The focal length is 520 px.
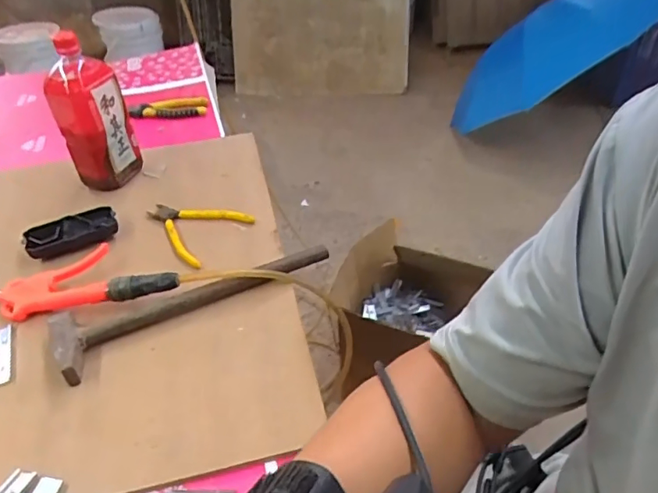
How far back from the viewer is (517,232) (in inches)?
61.58

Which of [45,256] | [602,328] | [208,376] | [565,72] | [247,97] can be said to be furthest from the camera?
[247,97]

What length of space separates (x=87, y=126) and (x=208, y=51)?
5.463 feet

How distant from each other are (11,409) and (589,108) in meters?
1.885

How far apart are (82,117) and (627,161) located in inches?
25.04

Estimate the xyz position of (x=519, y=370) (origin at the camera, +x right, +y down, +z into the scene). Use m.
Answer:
(0.117, 0.076, 0.314)

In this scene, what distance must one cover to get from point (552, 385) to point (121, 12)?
7.019 ft

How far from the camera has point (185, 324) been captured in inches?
22.13

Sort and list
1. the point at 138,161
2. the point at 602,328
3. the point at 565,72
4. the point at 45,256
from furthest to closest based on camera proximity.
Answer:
1. the point at 565,72
2. the point at 138,161
3. the point at 45,256
4. the point at 602,328

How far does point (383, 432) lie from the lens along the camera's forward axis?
0.307 meters

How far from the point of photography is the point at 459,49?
262.6 centimetres

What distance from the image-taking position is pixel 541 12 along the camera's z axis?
5.471 ft

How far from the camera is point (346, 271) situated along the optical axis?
3.744 feet

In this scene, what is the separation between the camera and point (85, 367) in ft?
1.715

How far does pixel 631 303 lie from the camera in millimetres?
263

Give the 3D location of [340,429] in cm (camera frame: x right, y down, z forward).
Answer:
(0.7, 11.2, 31.6)

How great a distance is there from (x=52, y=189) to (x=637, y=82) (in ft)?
6.399

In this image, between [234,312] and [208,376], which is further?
[234,312]

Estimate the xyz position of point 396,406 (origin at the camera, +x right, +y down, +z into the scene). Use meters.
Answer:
(0.044, 0.102, 0.330)

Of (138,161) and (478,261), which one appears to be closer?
(138,161)

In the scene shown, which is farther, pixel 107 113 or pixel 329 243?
pixel 329 243

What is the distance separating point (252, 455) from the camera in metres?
0.450

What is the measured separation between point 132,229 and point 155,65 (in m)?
0.582
